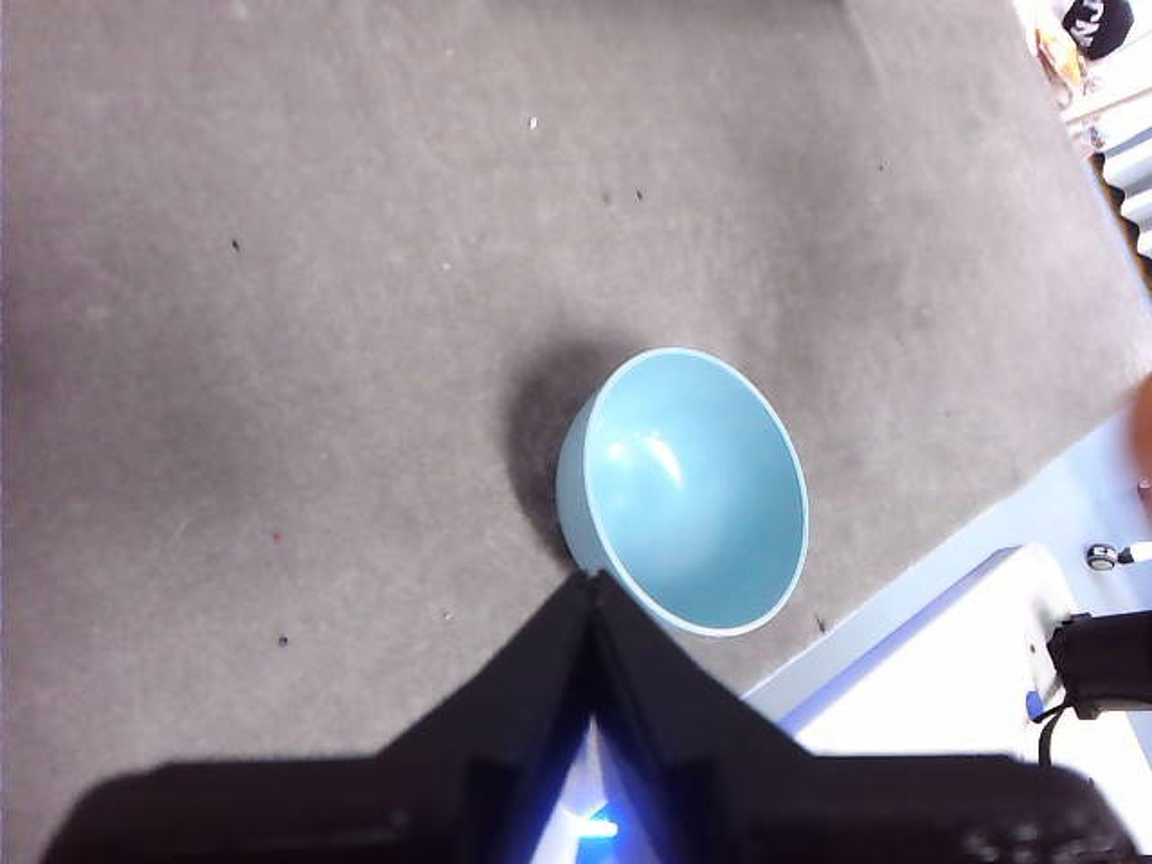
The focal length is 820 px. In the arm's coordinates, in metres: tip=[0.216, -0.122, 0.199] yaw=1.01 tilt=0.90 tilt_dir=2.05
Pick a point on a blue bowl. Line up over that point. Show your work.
Blue bowl: pixel (693, 488)
Where the gripper would land: (286, 708)
Gap right in the picture ≈ 0.171 m
Gap up in the picture ≈ 0.102 m
Picture right, in the arm's axes = (cos(yaw), sin(yaw)) = (cos(1.01), sin(1.01)) = (0.532, 0.847)
Picture up, in the arm's axes = (-sin(yaw), cos(yaw)) = (-0.847, 0.532)
Move = gap right · picture right + gap up · picture up = 0.171 · (0.532, 0.847) + 0.102 · (-0.847, 0.532) = (0.005, 0.199) m
Goal = tip + move = (0.216, -0.122) + (0.005, 0.199) = (0.221, 0.077) m
Distance to move = √(0.005² + 0.199²) = 0.199 m
Lined up already (within 0.02 m)? 0.199 ≥ 0.02, so no
